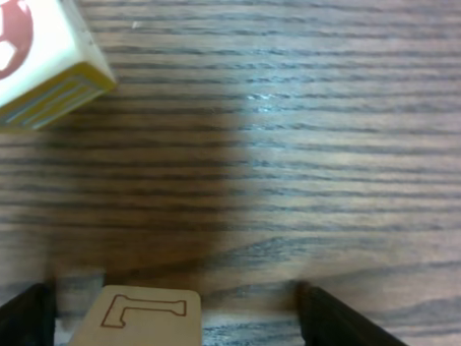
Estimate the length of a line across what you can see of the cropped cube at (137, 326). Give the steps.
Actual size ~ 2.8 cm
Edge pixels: (80, 326), (200, 326)
Size in pixels = 200 - 80 = 120 px
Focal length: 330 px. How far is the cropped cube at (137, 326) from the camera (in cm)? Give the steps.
Distance from the camera = focal length * actual size / size in pixels = 330 * 2.8 / 120 = 7.7 cm
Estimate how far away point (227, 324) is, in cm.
9.9
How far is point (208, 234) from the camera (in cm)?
9.6
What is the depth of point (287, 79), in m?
0.090
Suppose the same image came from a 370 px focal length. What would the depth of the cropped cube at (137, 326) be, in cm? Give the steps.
Distance from the camera = focal length * actual size / size in pixels = 370 * 2.8 / 120 = 8.6 cm
